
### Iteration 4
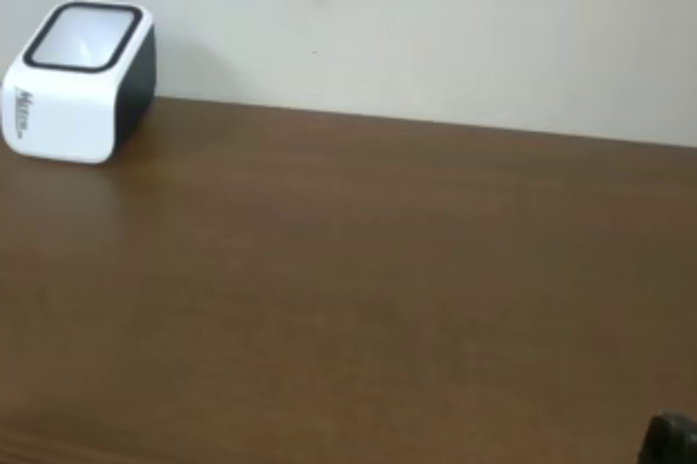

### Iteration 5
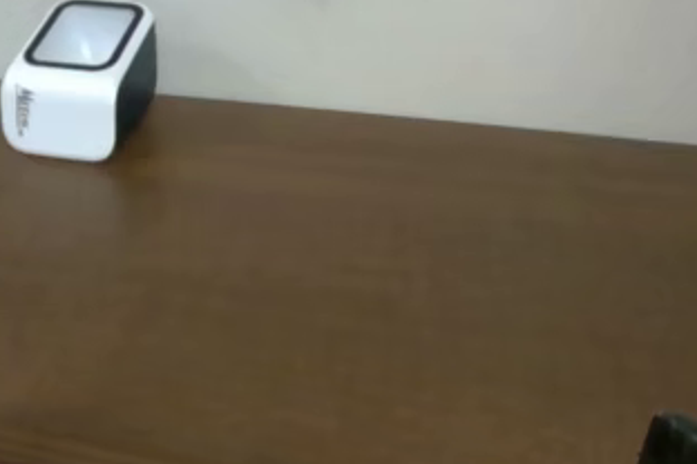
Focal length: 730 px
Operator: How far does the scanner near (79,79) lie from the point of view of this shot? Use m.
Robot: 0.522 m
